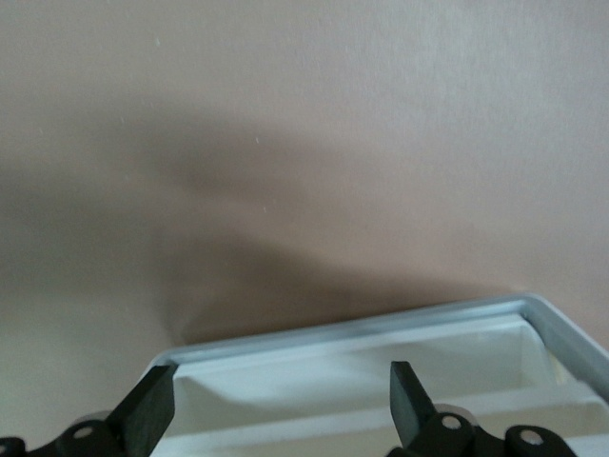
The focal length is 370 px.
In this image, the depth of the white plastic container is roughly 24.9cm.
